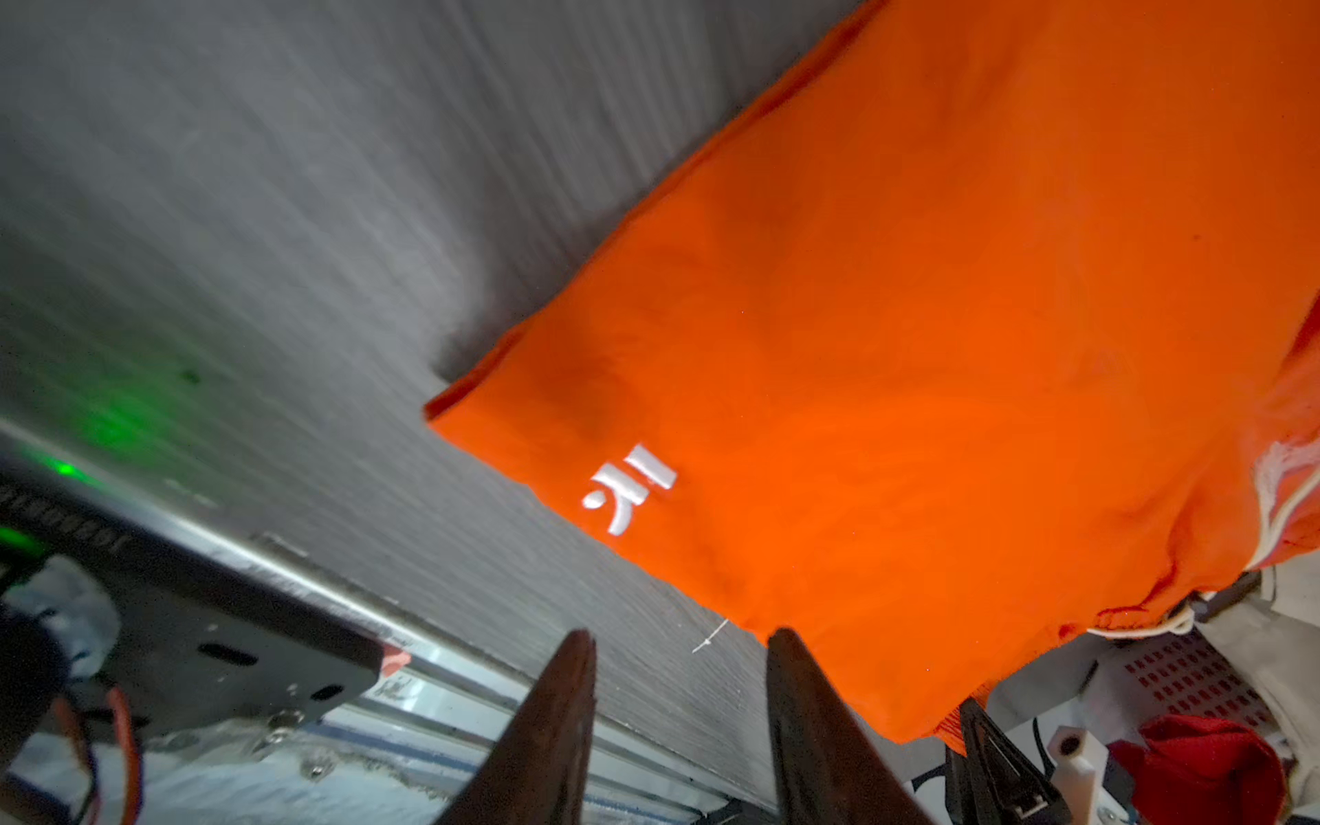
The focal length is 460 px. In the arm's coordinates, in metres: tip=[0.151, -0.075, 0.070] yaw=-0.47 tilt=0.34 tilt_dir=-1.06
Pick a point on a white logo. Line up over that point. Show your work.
White logo: pixel (628, 490)
Going straight down, the gripper lands at: (618, 471)
Gap right in the picture ~ 0.003 m
Gap up in the picture ~ -0.008 m
Picture right, in the arm's axes = (cos(yaw), sin(yaw)) = (cos(-0.47), sin(-0.47)) = (0.892, -0.453)
Picture up, in the arm's axes = (-sin(yaw), cos(yaw)) = (0.453, 0.892)
Move = gap right * picture right + gap up * picture up = 0.003 * (0.892, -0.453) + (-0.008) * (0.453, 0.892) = (-0.001, -0.008) m
New position = tip + move = (0.151, -0.075) + (-0.001, -0.008) = (0.150, -0.083) m
Distance to move = sqrt((-0.001)**2 + (-0.008)**2) = 0.008 m
Already lined up (within 0.02 m)? 0.008 < 0.02, so yes
